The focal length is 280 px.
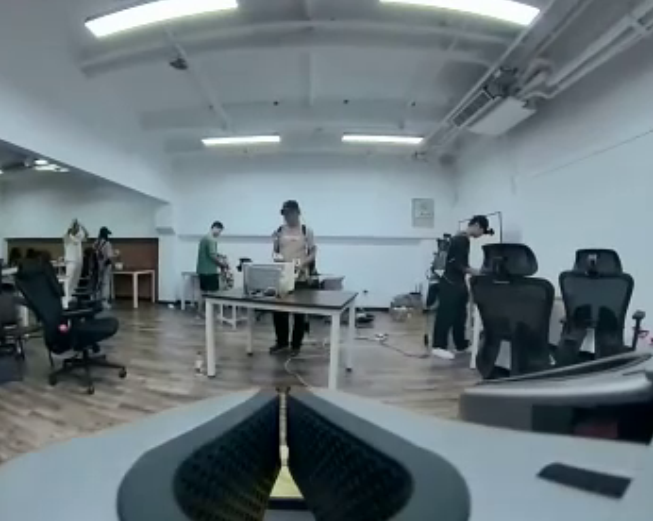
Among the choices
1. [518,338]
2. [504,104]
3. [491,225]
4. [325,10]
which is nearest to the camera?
[518,338]

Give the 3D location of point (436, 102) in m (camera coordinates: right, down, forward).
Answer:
(1.663, -2.262, 3.795)

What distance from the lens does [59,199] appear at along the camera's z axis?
3960 millimetres

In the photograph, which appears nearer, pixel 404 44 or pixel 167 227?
pixel 404 44

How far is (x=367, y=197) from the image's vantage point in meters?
5.19

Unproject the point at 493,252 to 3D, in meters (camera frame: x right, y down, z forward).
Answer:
(0.841, -0.038, 1.372)

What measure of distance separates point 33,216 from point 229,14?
214.98 inches

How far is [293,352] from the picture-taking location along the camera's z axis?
297.5cm

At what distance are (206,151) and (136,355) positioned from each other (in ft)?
12.46

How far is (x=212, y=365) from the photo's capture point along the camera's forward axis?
2.15 m

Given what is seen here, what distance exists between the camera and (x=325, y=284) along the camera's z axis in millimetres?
4806

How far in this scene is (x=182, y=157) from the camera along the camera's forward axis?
4.80 meters

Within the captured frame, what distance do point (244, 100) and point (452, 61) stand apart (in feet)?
9.05

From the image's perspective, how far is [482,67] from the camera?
9.523 ft

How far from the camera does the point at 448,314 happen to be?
292.8cm

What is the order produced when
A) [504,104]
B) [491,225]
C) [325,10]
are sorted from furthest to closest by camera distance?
[491,225] → [504,104] → [325,10]

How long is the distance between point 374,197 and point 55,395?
16.992ft

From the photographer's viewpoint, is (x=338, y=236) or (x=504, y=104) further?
(x=338, y=236)

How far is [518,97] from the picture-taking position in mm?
2618

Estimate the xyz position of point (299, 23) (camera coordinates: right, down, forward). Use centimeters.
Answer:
(-18.4, -223.7, 221.5)

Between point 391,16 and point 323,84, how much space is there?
50.86 inches

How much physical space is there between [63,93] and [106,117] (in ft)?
2.68
